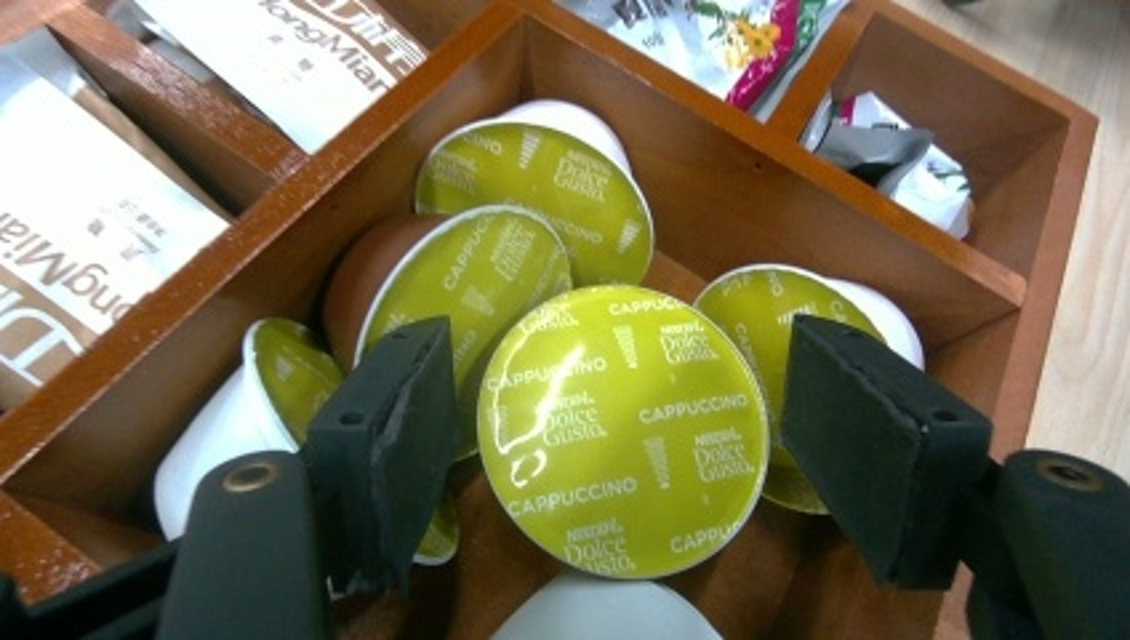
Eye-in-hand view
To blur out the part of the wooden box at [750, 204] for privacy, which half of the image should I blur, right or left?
right

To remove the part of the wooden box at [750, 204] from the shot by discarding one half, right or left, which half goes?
right

